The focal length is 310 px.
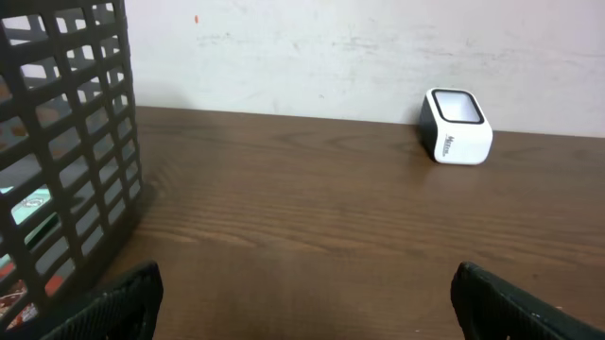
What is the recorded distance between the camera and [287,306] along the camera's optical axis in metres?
0.27

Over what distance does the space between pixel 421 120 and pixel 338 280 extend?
1.209 feet

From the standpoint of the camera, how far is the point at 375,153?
50.1cm

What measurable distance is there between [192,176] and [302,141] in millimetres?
191

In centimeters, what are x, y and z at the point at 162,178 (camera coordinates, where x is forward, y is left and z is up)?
(41.2, 19.1, -1.1)

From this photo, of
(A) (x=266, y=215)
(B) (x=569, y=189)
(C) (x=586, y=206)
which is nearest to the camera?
(A) (x=266, y=215)

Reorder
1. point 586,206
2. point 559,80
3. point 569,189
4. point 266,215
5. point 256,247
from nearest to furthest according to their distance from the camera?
point 256,247 → point 266,215 → point 586,206 → point 569,189 → point 559,80

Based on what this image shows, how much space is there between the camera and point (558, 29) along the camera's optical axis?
50.9 centimetres

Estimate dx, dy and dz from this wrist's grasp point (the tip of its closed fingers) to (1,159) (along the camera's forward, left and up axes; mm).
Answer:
(49, 142, 39)

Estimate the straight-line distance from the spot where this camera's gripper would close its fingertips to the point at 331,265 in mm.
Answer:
222

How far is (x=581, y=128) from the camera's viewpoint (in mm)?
602

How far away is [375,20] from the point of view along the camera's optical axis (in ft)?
1.68

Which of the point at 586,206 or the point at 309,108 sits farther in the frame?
the point at 309,108

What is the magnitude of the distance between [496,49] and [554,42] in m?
0.10

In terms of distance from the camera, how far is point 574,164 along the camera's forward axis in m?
0.50

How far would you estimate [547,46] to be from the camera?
0.52 metres

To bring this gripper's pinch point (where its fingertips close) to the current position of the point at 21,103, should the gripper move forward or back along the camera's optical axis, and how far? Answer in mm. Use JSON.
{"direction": "forward", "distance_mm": 56}

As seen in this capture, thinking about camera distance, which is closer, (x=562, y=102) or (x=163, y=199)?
(x=163, y=199)

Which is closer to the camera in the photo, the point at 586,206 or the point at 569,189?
the point at 586,206

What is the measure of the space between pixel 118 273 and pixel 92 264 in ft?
0.12

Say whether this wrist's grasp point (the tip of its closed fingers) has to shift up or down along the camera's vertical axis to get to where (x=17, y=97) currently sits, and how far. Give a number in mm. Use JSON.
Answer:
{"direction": "up", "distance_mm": 69}

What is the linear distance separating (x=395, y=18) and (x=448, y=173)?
0.27 m

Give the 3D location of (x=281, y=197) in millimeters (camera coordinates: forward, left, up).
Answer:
(392, 29, -35)

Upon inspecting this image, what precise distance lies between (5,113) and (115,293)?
0.13 m

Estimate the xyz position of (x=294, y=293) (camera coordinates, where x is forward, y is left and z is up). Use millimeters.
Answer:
(278, 9, -112)

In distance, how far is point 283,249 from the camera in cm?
32.1

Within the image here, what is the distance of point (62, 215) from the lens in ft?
0.65
